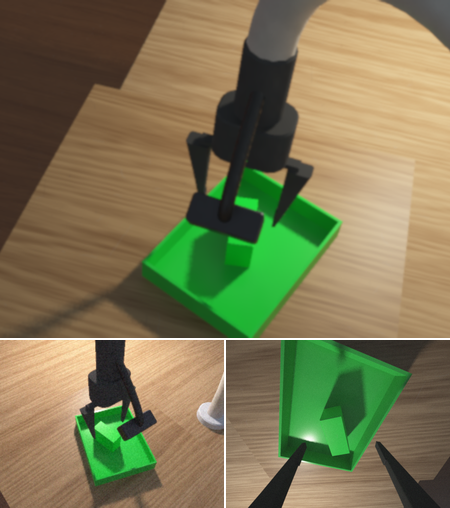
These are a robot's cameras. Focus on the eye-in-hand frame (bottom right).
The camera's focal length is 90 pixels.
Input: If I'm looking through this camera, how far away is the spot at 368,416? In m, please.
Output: about 0.166 m
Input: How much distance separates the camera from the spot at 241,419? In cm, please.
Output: about 17.0 cm
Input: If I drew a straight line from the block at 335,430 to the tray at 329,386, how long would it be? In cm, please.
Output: about 6.9 cm
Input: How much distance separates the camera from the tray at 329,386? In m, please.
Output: about 0.142 m
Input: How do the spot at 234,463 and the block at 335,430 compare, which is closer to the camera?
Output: the block at 335,430
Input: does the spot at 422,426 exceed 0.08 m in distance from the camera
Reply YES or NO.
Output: YES
